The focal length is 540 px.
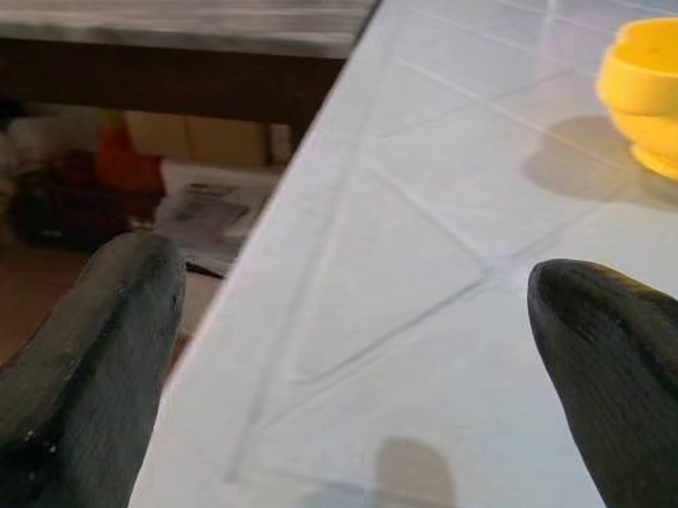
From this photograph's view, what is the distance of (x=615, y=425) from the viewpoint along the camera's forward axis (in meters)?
0.08

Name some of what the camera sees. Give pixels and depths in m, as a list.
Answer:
- yellow bowl (677,97): 0.217 m

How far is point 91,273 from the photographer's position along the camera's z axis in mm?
80

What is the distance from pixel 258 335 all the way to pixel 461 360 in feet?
0.21

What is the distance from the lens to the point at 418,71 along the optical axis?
1.236 ft

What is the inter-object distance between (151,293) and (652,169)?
0.26 m

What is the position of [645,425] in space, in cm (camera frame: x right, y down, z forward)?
(3.9, 2.2, 7.0)

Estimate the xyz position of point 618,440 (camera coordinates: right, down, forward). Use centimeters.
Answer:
(3.9, 2.6, 7.6)

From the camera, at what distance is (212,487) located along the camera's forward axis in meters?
0.13

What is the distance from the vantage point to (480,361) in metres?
0.16

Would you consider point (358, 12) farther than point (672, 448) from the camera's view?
Yes

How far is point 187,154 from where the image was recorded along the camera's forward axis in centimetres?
113.1

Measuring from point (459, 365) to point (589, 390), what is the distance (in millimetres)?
79

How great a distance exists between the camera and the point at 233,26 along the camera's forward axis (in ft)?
1.51

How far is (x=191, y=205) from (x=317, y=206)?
861 mm

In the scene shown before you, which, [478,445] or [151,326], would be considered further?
[478,445]

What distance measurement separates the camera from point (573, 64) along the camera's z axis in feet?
1.29

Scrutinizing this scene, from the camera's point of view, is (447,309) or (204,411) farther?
(447,309)
